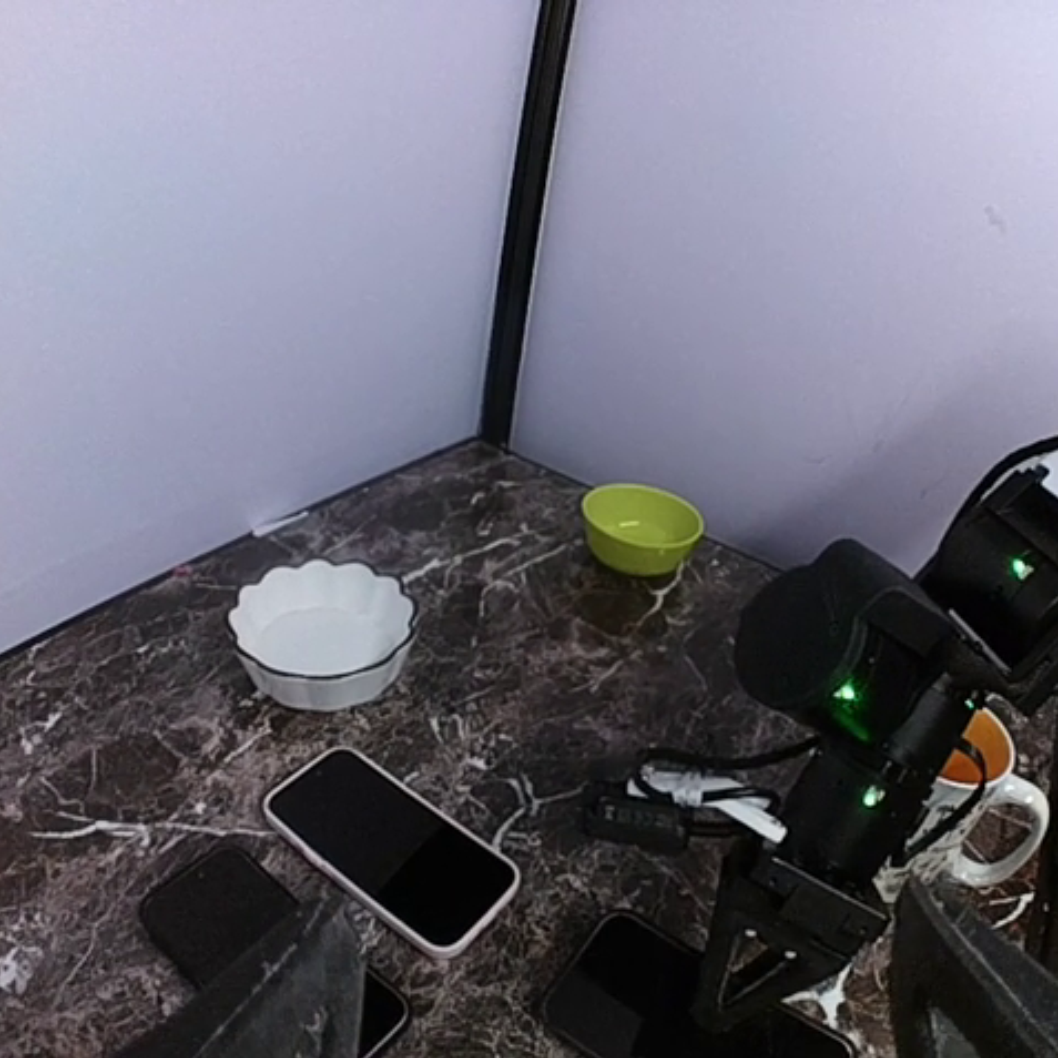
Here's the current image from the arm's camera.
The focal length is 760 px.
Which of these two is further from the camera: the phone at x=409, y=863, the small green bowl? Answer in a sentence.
Comparing the phone at x=409, y=863 with the small green bowl, the object at greater depth is the small green bowl.
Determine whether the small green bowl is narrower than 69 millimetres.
No.
